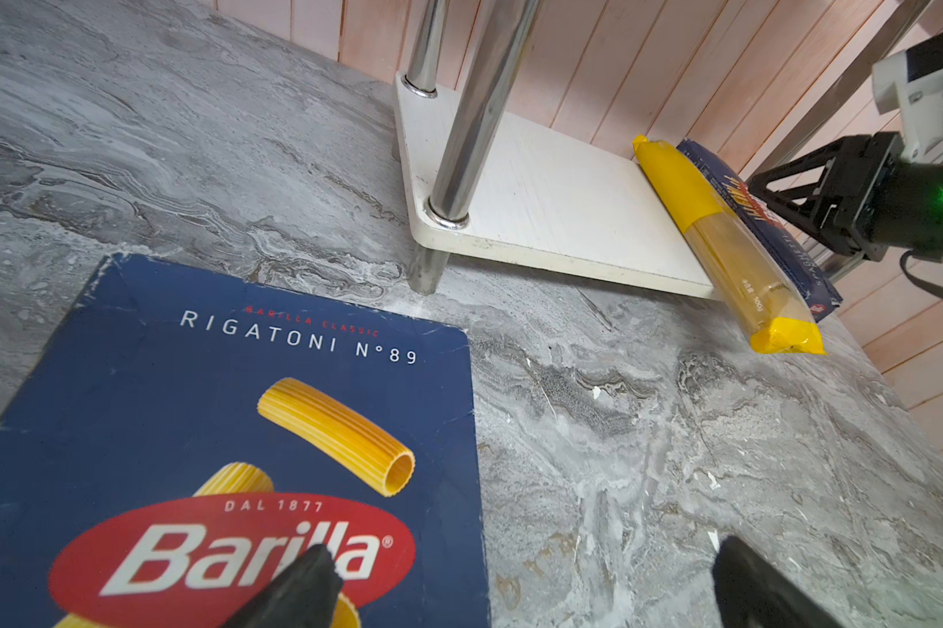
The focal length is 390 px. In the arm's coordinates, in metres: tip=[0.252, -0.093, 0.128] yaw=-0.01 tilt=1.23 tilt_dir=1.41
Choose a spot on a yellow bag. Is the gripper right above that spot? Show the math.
Yellow bag: pixel (748, 278)
Where the gripper would land: (458, 606)
Gap right in the image: about 0.242 m
Gap up in the image: about 0.253 m
Image right, in the arm's axes = (cos(yaw), sin(yaw)) = (cos(-0.01), sin(-0.01)) = (1.000, -0.010)
Image up, in the arm's axes = (-sin(yaw), cos(yaw)) = (0.010, 1.000)
Move = gap right * image right + gap up * image up = 0.242 * (1.000, -0.010) + 0.253 * (0.010, 1.000) = (0.245, 0.251) m
New position = tip + move = (0.252, -0.093) + (0.245, 0.251) = (0.497, 0.158) m
Length of the move = sqrt(0.245^2 + 0.251^2) = 0.351 m
Lined up (within 0.02 m)? 0.351 >= 0.02, so no
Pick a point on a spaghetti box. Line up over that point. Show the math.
Spaghetti box: pixel (794, 261)
Where the gripper would land: (458, 606)
Gap right in the image: about 0.326 m
Gap up in the image: about 0.307 m
Image right, in the arm's axes = (cos(yaw), sin(yaw)) = (cos(-0.01), sin(-0.01)) = (1.000, -0.010)
Image up, in the arm's axes = (-sin(yaw), cos(yaw)) = (0.010, 1.000)
Move = gap right * image right + gap up * image up = 0.326 * (1.000, -0.010) + 0.307 * (0.010, 1.000) = (0.329, 0.304) m
New position = tip + move = (0.252, -0.093) + (0.329, 0.304) = (0.581, 0.211) m
Length of the move = sqrt(0.329^2 + 0.304^2) = 0.448 m
Already lined up (within 0.02 m)? 0.448 >= 0.02, so no
